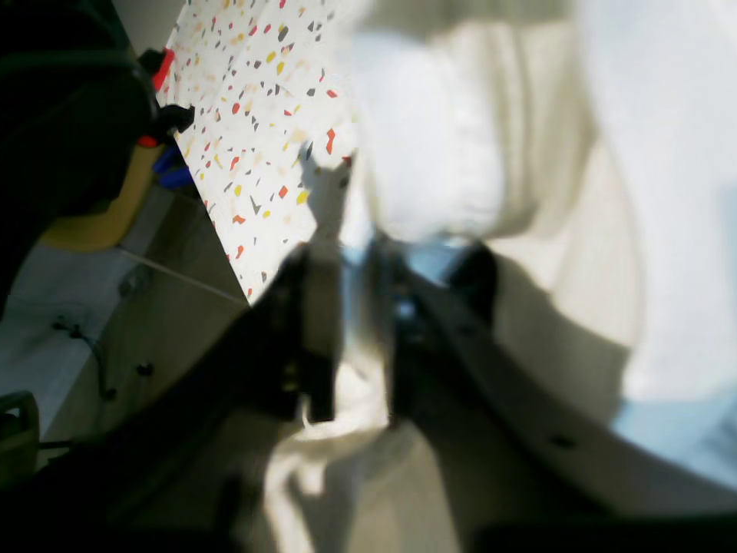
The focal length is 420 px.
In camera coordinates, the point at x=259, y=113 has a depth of 15.3 in.
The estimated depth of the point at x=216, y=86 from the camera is 18.5 in.
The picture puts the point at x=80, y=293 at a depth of 110.6 in.
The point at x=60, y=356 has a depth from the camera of 115.8 in.
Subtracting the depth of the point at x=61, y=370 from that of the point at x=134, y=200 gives -84.1 in.
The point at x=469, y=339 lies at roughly 3.7 in from the camera.
